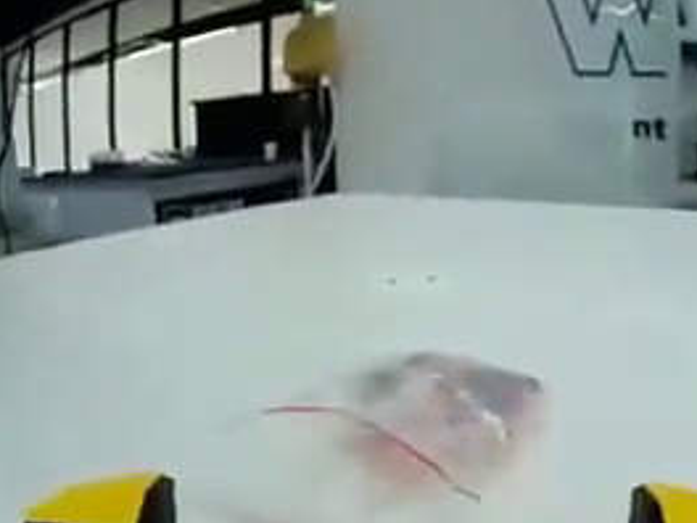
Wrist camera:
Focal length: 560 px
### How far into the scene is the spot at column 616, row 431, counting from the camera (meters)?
Roughly 0.213 m from the viewpoint.

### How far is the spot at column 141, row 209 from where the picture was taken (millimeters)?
The depth is 2214 mm.

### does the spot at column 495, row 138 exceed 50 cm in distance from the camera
yes

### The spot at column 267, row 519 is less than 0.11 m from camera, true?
no

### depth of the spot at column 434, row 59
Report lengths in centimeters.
Looks like 258.9 cm.

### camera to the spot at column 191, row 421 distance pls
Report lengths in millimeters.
That's 244 mm.

